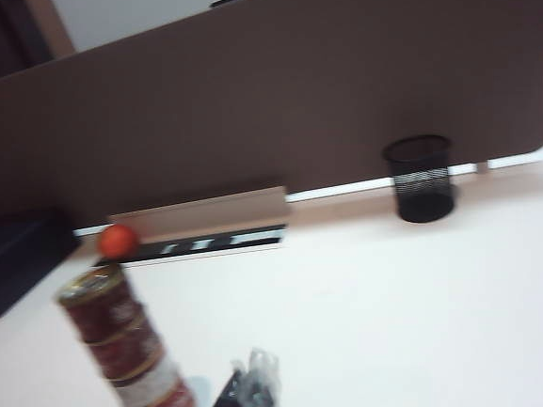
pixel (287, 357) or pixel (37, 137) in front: pixel (287, 357)
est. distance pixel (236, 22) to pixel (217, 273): 0.375 m
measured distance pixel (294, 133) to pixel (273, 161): 0.064 m
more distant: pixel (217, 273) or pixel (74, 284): pixel (217, 273)
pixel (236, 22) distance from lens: 0.643 m
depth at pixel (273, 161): 0.743 m
